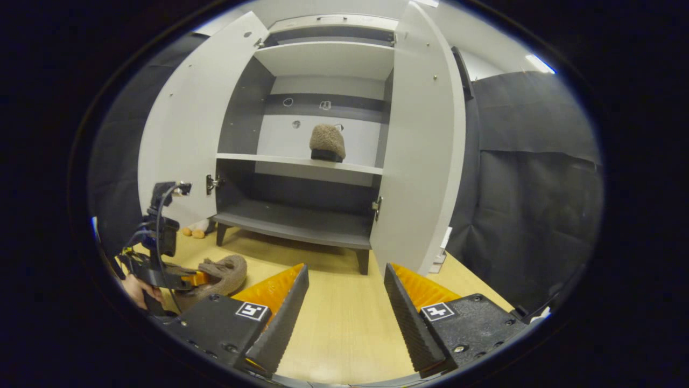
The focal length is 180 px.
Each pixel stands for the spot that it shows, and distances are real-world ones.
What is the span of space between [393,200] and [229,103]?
0.538 m

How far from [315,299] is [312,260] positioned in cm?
16.6

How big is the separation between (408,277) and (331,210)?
501mm

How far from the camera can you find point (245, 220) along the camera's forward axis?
0.401 m

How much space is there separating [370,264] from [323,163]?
13.65 inches

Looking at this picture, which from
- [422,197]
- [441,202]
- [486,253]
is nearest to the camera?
[441,202]

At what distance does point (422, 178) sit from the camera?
18.1 centimetres

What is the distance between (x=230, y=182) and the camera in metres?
0.471

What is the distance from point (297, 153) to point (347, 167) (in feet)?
1.134

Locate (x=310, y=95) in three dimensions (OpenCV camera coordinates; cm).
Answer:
(-14.1, -46.7, 57.3)

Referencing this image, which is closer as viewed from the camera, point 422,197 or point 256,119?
point 422,197

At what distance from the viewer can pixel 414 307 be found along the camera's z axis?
73 millimetres

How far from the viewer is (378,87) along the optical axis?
555 mm

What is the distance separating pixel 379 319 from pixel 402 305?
0.264 meters

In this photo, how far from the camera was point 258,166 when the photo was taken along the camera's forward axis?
622 mm

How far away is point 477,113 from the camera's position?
0.782m

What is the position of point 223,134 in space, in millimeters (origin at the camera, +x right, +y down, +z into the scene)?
(-360, -212, 382)

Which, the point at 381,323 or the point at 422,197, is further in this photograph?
the point at 381,323

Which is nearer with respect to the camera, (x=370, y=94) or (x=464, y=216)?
(x=370, y=94)

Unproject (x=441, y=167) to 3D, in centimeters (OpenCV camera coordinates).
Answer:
(9.0, -3.2, 14.2)

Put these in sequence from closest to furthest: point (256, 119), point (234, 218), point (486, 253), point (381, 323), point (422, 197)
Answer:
point (422, 197)
point (381, 323)
point (234, 218)
point (256, 119)
point (486, 253)

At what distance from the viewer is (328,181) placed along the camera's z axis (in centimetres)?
62.3

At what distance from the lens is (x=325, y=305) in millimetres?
289
